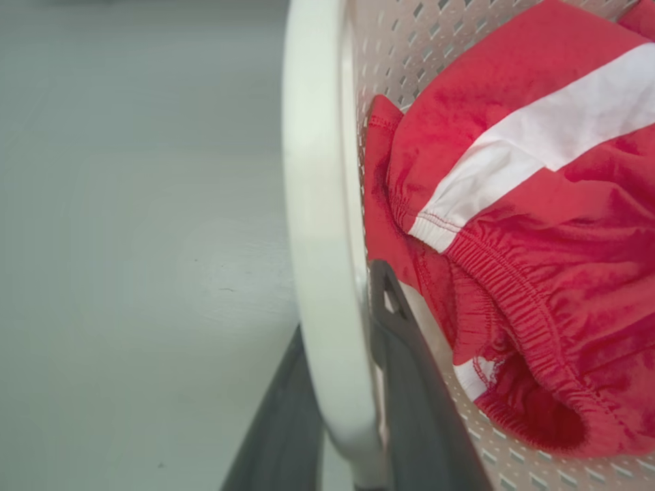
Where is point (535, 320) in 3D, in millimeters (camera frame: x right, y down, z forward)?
(93, 33, 139)

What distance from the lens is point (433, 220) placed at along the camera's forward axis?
15.6 cm

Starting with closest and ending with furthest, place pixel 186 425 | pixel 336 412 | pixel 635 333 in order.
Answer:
pixel 336 412 < pixel 635 333 < pixel 186 425

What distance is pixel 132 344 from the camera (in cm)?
22.3

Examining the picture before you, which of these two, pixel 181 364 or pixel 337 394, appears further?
pixel 181 364

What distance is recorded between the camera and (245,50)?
0.239m

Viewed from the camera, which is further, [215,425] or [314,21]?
[215,425]

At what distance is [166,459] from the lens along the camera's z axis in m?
0.218

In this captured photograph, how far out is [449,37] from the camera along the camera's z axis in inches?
6.36

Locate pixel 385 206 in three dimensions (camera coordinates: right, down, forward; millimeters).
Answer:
(30, -20, 168)

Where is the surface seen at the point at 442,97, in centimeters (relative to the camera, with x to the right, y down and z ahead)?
(5.4, -6.9, 15.4)

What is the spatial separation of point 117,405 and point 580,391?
266 millimetres

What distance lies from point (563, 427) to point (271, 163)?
219 millimetres

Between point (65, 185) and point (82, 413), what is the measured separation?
0.496ft

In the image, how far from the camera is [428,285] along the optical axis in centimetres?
16.9

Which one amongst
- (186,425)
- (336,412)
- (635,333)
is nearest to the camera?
(336,412)

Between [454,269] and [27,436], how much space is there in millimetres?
291

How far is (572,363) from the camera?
0.446 feet

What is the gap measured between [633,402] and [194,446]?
248 mm

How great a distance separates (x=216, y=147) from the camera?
235mm

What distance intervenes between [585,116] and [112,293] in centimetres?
28.7

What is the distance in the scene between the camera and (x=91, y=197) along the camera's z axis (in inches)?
9.06

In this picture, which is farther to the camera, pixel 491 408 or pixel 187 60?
pixel 187 60
